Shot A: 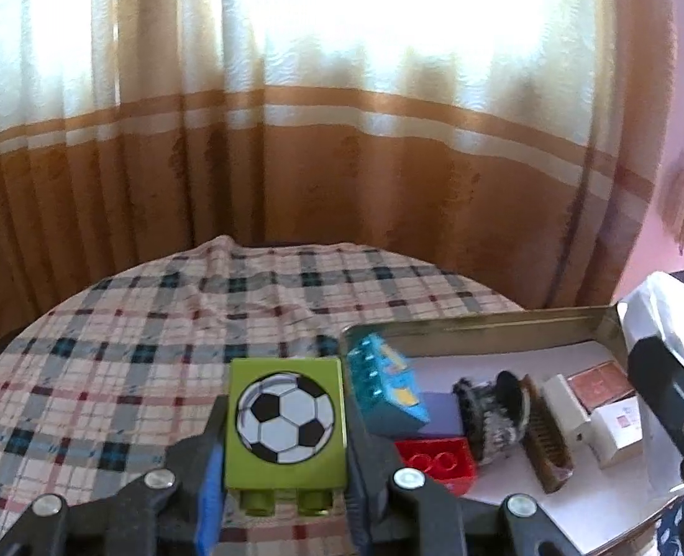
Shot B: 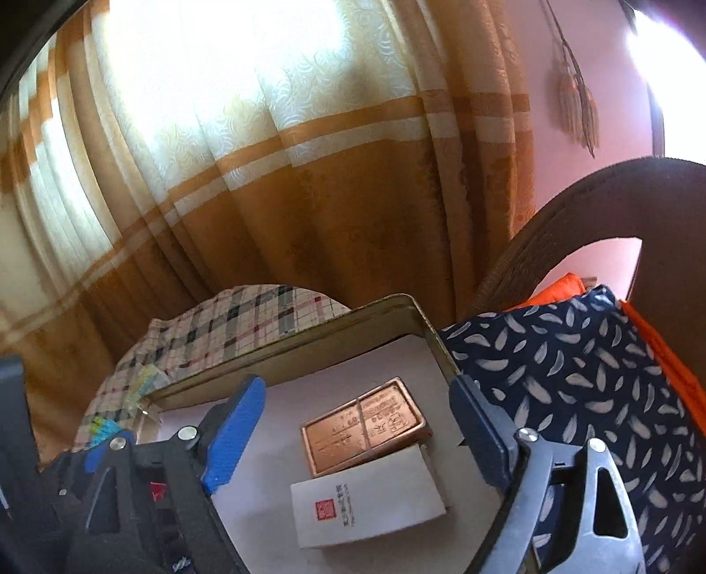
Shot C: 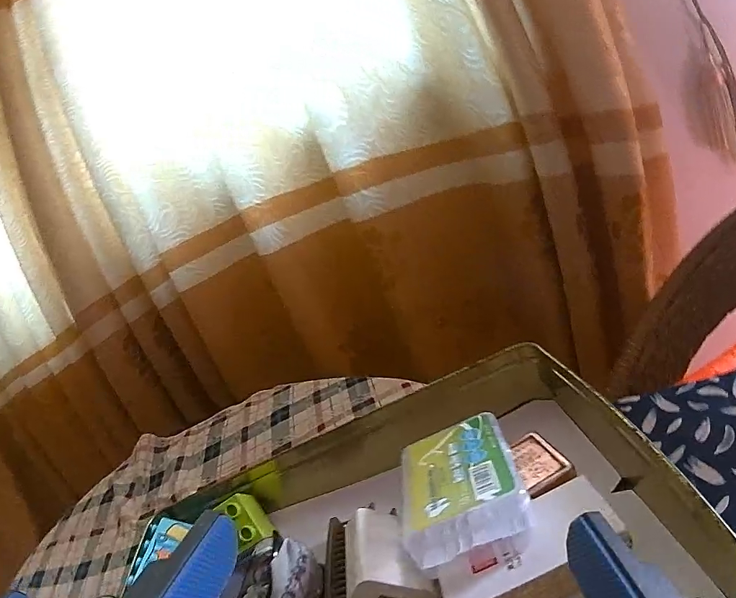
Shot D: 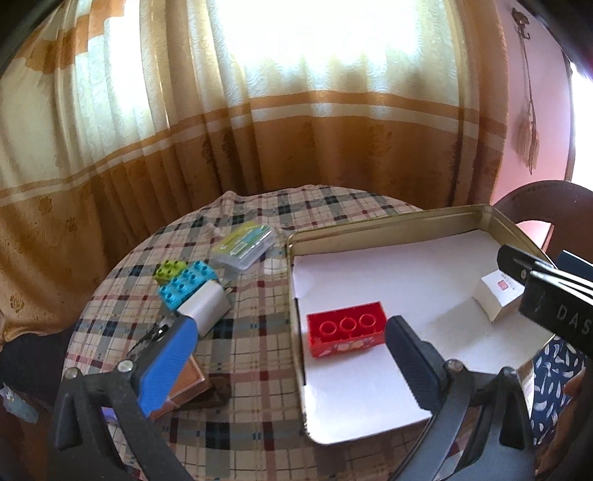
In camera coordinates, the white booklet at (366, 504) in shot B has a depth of 10.4 cm.
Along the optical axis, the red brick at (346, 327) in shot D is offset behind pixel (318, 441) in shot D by 8.6 cm.
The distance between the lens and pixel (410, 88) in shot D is 38.6 cm.
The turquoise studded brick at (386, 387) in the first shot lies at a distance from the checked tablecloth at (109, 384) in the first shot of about 21.6 cm.
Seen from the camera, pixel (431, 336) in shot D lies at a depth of 15.9 cm.
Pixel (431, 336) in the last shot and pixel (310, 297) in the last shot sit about 12.2 cm from each other.
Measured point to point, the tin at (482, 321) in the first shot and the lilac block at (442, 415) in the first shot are 9.4 cm apart.
